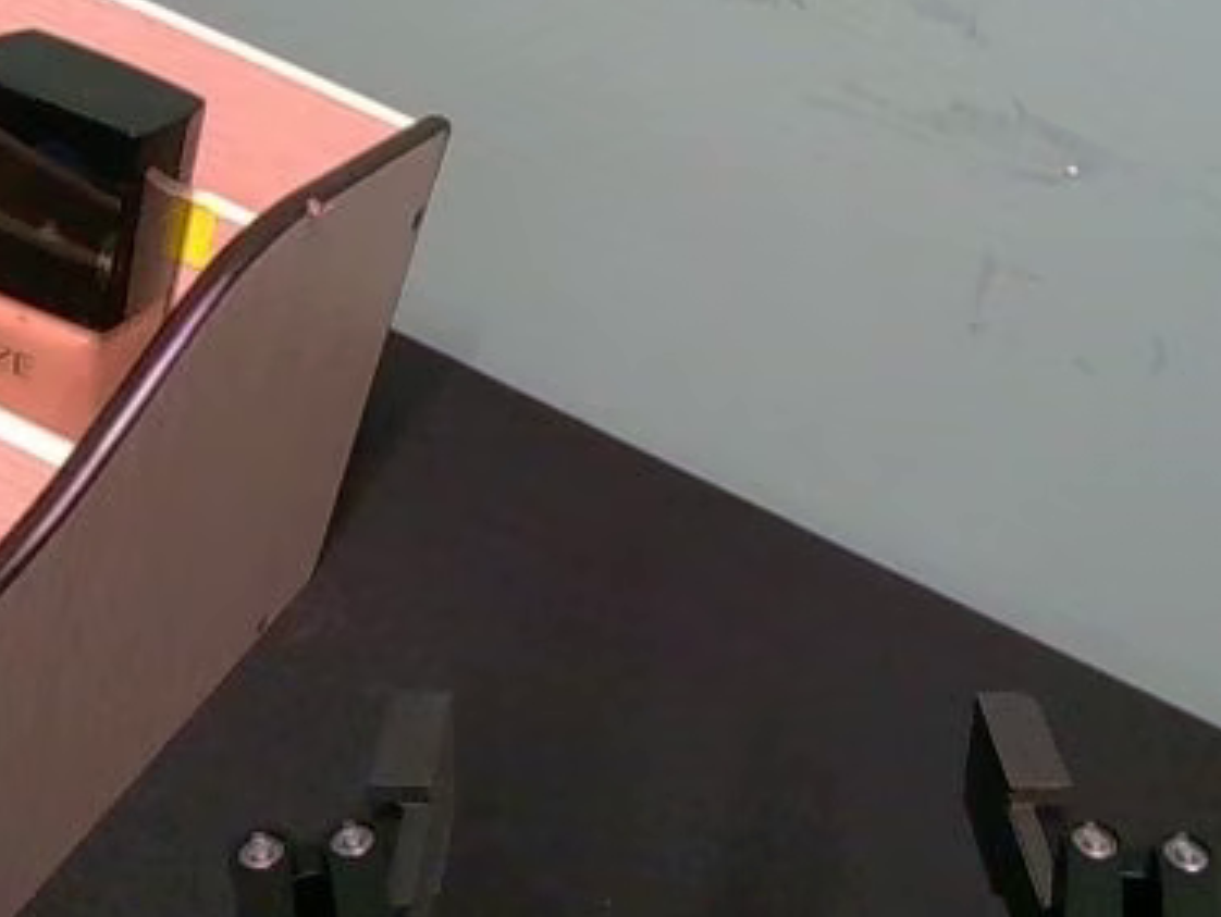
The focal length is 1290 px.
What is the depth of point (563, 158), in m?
0.46
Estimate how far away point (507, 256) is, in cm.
48.1
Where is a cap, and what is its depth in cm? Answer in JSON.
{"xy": [63, 151], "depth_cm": 21.9}
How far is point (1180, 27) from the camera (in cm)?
39.3
